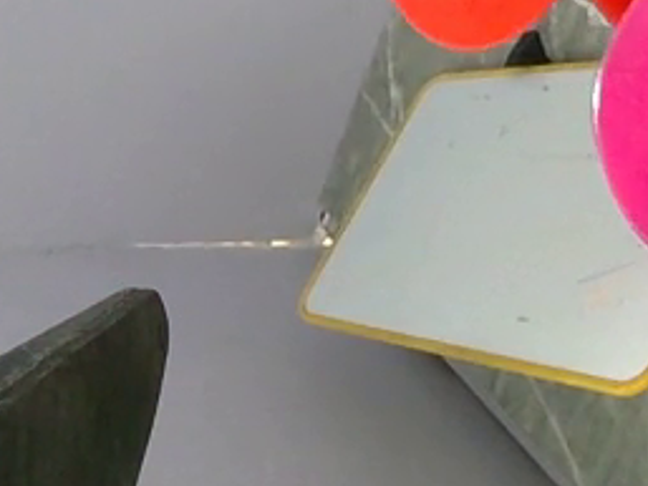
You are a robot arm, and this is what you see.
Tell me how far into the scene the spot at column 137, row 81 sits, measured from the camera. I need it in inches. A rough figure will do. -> 29
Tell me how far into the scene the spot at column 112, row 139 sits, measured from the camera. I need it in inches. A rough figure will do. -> 30
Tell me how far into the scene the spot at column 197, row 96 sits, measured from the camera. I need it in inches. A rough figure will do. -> 31
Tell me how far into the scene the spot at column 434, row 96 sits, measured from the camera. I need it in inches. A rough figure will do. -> 28
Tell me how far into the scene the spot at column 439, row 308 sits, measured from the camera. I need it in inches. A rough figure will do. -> 23
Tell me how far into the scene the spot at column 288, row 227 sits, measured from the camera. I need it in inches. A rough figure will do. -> 36
